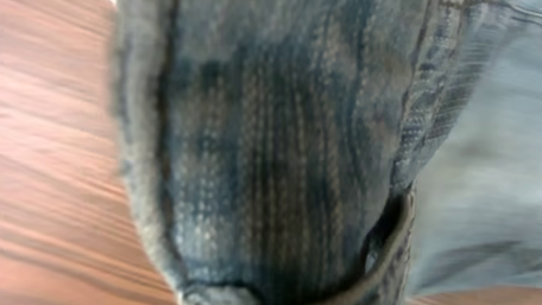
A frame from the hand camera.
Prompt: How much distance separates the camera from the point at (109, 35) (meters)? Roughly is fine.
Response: I'd say 0.23 meters.

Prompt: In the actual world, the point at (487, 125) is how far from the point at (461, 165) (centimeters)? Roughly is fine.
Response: Looks like 4 centimeters.

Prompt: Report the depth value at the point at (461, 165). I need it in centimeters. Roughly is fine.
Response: I'd say 29 centimeters.

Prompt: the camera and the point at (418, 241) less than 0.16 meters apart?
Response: No.

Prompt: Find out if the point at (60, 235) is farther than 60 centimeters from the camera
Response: No.

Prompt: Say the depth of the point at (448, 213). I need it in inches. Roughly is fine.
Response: Maybe 12 inches.

